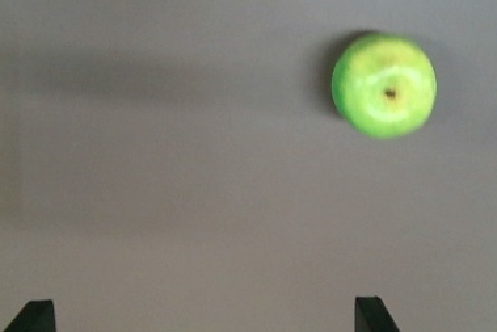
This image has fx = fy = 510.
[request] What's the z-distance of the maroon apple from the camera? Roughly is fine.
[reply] not visible
